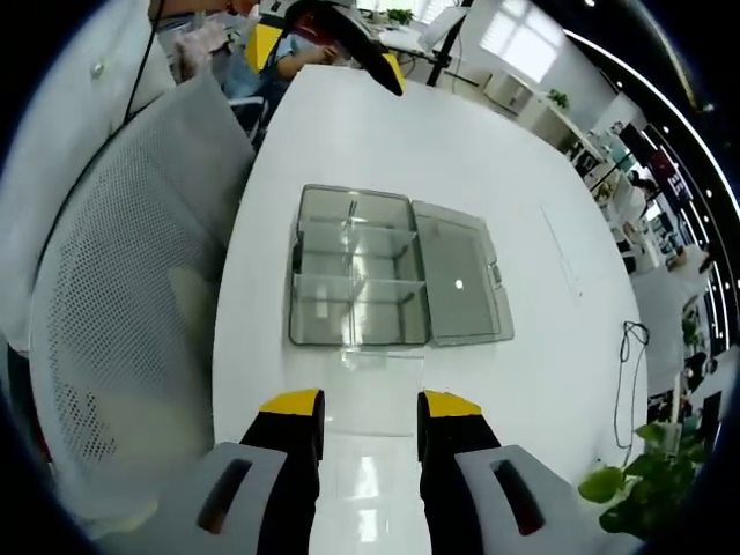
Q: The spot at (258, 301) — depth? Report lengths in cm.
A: 21.9
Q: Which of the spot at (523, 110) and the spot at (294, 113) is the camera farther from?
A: spot at (523, 110)
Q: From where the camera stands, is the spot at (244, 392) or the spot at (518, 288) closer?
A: spot at (244, 392)
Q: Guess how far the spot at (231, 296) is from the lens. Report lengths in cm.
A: 21.3
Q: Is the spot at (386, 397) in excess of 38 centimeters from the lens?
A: no
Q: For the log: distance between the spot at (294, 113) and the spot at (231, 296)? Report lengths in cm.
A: 35.5
